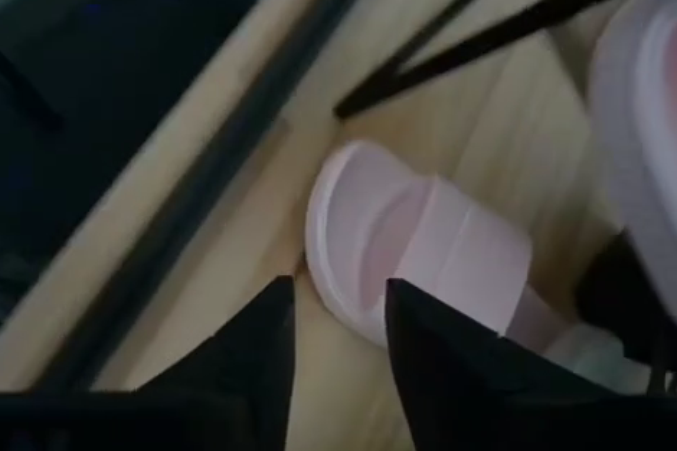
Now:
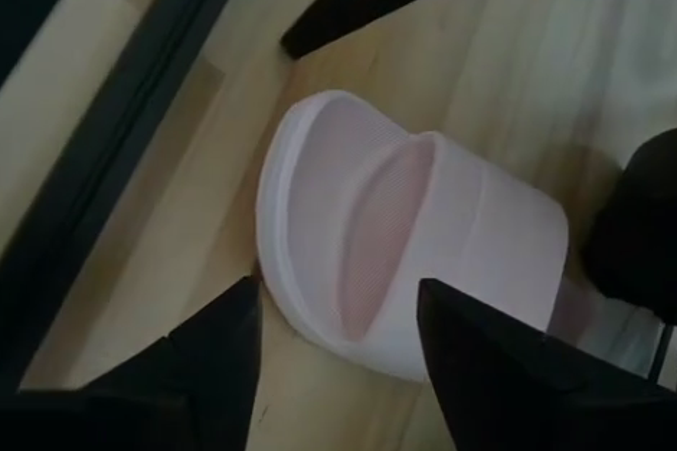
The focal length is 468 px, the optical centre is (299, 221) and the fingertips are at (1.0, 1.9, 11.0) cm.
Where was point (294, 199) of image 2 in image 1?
[332, 212]
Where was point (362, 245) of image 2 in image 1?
[377, 253]
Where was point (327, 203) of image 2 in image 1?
[355, 220]
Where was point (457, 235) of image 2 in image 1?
[443, 249]
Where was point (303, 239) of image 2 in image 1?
[336, 242]
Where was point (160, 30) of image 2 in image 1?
[257, 99]
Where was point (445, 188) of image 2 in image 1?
[437, 215]
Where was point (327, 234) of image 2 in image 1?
[353, 241]
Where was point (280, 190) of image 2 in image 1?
[322, 205]
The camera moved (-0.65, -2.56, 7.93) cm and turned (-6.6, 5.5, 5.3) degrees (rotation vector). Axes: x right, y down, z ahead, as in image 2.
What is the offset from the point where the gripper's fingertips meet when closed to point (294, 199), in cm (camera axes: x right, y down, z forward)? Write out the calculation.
Same point in image 1: (332, 212)
Lens distortion: small
Corrected for the turn = (332, 212) rotated by (6.6, -5.5, -5.3) degrees = (284, 157)
Shift in y = 157 - 199 = -42 px
Pixels from centre = 157 - 221 = -64 px
Depth = (focal length * move down - pixels from centre * move ahead) / shift = (468 * (-2.56) - (-64) * 7.93) / (-42) = (-1198.08 - (-507.52)) / (-42) = -690.56 / (-42) = 16.4 cm
Right of the camera = (x - centre x) * depth / focal length = (294 - 299) * 16.4 / 468 = -0.2 cm
Down from the camera = (y - centre y) * depth / focal length = (199 - 221) * 16.4 / 468 = -0.8 cm
Offset = (right, down, depth) - fingertips = (-0.2, -0.8, 16.4) - (1.0, 1.9, 11.0) = (-1.2, -2.7, 5.4) cm
Is that point where the fingertips would close? no
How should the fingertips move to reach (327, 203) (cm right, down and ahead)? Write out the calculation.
Same point in image 1: (355, 220)
Lens distortion: small
Corrected for the turn = (355, 220) rotated by (6.6, -5.5, -5.3) degrees = (307, 163)
Shift in y = 163 - 203 = -40 px
Pixels from centre = 163 - 221 = -58 px
Depth = (focal length * move down - pixels from centre * move ahead) / shift = (468 * (-2.56) - (-58) * 7.93) / (-40) = (-1198.08 - (-459.94)) / (-40) = -738.14 / (-40) = 18.5 cm
Right of the camera = (x - centre x) * depth / focal length = (327 - 299) * 18.5 / 468 = 1.1 cm
Down from the camera = (y - centre y) * depth / focal length = (203 - 221) * 18.5 / 468 = -0.7 cm
Offset = (right, down, depth) - fingertips = (1.1, -0.7, 18.5) - (1.0, 1.9, 11.0) = (0.1, -2.6, 7.5) cm
Is that point where the fingertips would close? no
